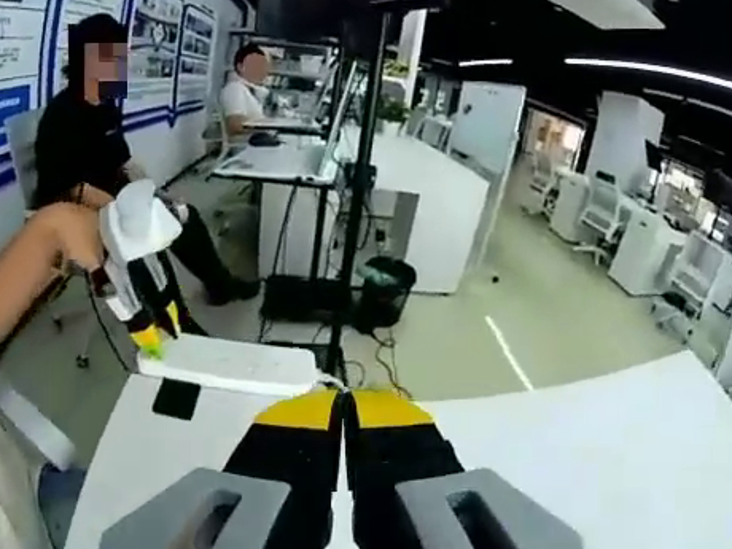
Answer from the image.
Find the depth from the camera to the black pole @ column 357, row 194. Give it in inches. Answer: Estimated at 33.0in.
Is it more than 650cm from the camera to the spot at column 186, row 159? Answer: No
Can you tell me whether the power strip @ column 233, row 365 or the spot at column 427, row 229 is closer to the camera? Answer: The power strip @ column 233, row 365 is nearer the lens.
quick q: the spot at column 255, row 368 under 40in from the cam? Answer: Yes
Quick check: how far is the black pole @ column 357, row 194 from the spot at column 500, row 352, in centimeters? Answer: Somewhere around 130.3cm.
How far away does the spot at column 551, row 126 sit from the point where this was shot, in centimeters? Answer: About 456.6cm from the camera.
